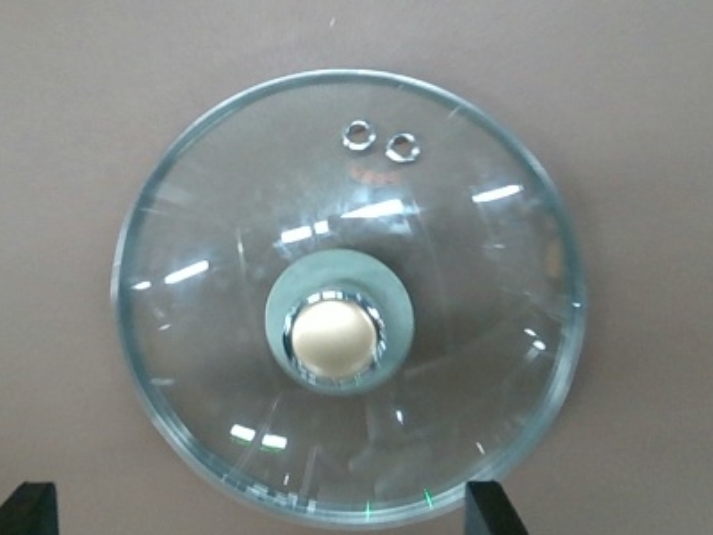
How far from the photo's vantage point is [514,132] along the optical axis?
1.127ft

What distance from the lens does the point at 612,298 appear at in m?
0.359

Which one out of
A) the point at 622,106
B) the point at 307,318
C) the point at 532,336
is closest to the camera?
the point at 307,318

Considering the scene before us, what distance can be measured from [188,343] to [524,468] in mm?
192

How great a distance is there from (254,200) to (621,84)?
0.619 ft

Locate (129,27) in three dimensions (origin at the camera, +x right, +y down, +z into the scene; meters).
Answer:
(-0.115, -0.121, 0.336)

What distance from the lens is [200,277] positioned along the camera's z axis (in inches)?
14.24

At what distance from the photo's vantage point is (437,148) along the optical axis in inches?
13.61

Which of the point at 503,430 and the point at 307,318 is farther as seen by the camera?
the point at 503,430

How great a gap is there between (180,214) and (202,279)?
3.6 centimetres

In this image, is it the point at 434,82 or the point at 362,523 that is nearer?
the point at 434,82

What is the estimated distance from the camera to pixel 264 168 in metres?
0.349

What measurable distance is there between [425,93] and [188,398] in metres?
0.204

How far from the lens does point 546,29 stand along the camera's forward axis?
33.3 centimetres

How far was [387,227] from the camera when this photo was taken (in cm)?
35.4

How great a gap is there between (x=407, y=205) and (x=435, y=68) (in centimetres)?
6.9

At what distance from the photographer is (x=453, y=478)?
37.9 centimetres

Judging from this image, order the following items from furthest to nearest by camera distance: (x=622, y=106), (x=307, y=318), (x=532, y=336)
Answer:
(x=532, y=336) > (x=622, y=106) > (x=307, y=318)

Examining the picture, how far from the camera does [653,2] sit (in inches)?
13.00

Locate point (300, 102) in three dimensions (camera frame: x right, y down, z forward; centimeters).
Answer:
(-2.8, -8.3, 34.2)

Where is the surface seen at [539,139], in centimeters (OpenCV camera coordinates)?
(8.9, -6.3, 34.4)

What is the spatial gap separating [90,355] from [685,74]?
33.6 cm

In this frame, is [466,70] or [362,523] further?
[362,523]
